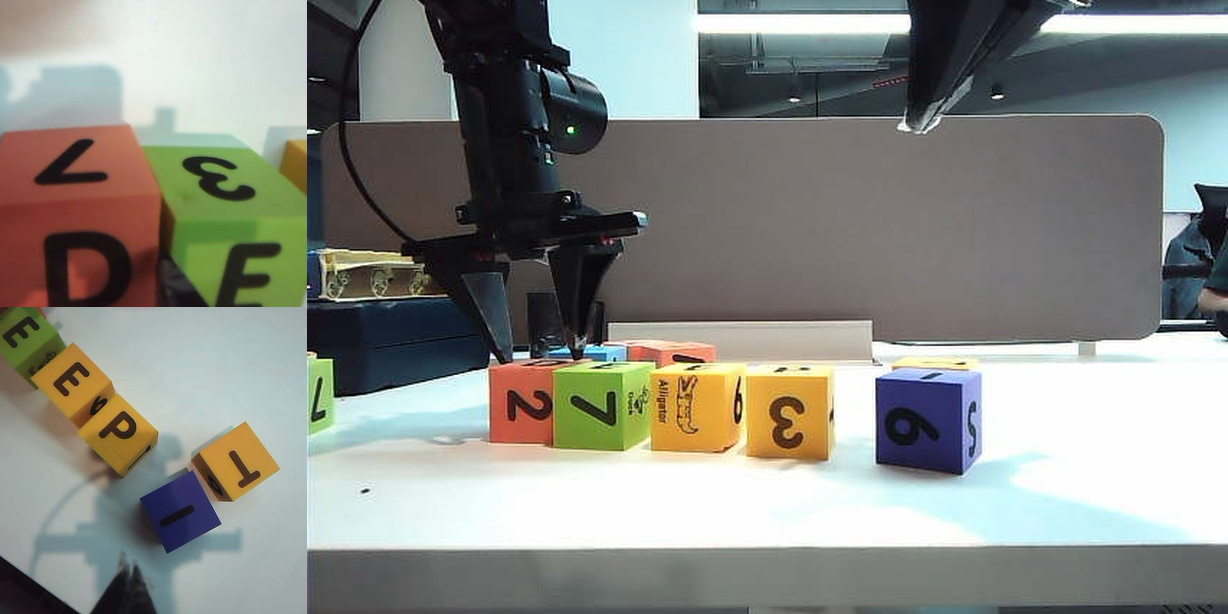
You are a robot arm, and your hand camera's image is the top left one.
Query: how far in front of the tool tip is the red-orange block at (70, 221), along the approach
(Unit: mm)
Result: Around 7 mm forward.
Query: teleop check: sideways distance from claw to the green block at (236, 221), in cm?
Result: 4.9 cm right, more or less.
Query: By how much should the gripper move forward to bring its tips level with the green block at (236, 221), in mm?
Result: Estimated 14 mm.
